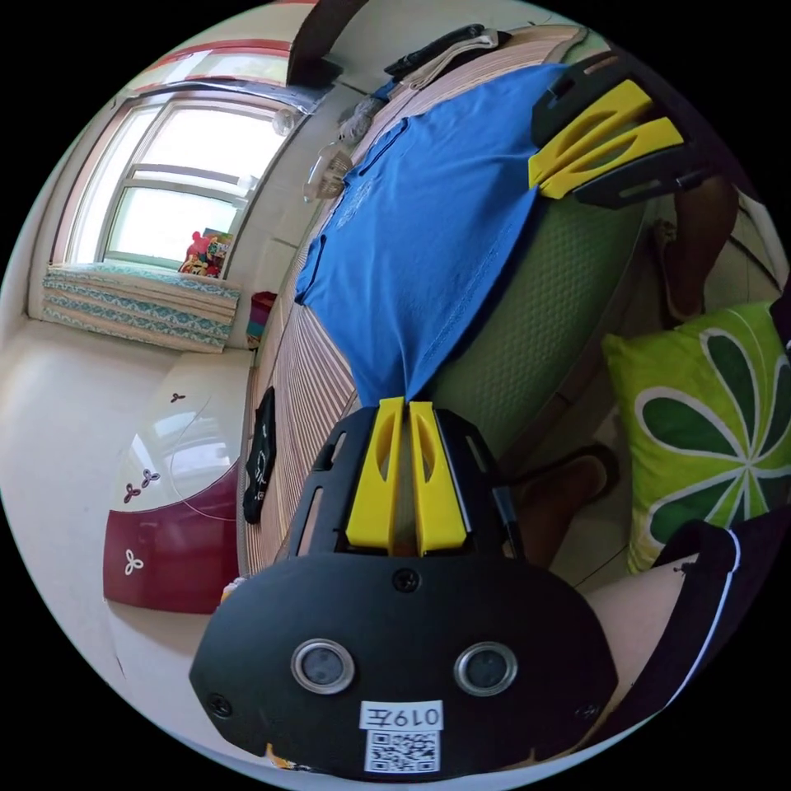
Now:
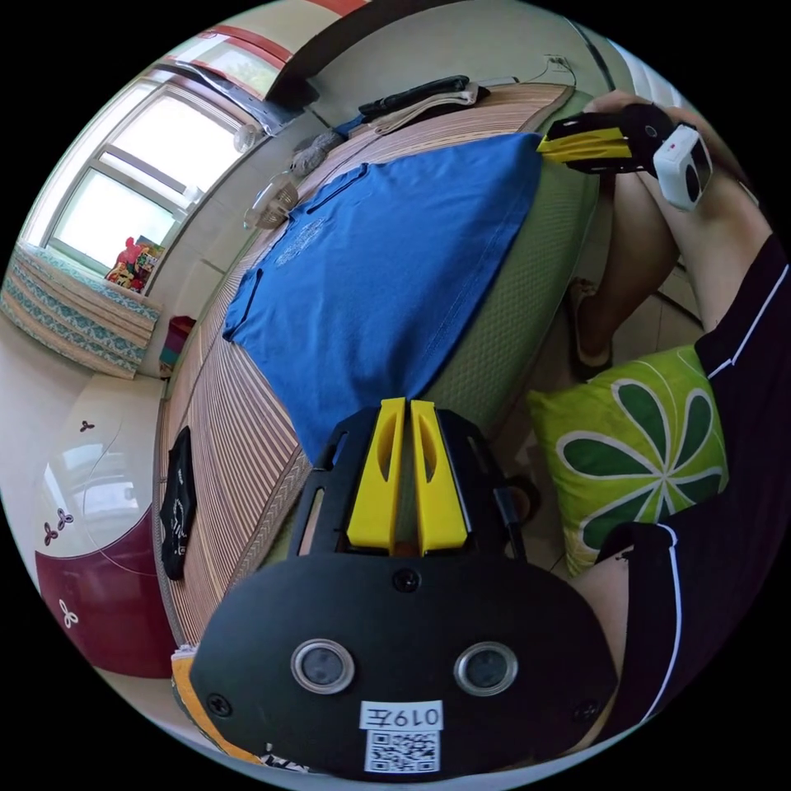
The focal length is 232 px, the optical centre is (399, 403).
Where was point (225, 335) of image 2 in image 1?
[297, 300]
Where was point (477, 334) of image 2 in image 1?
[534, 263]
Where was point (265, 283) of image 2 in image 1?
[329, 247]
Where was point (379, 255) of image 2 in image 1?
[424, 198]
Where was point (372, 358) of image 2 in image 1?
[420, 298]
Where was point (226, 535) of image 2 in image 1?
[295, 481]
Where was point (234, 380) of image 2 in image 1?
[306, 340]
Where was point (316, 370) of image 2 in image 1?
[371, 318]
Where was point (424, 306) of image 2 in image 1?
[471, 238]
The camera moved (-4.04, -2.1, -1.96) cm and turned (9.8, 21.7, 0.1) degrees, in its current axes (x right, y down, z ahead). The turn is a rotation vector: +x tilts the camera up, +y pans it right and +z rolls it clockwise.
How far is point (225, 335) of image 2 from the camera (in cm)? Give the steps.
Match in image 1: (297, 300)
Lens distortion: too large to triangulate
Estimated depth ~ 54.0 cm
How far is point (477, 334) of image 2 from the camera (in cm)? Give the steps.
Match in image 1: (534, 263)
Lens distortion: too large to triangulate
Estimated depth ~ 26.3 cm
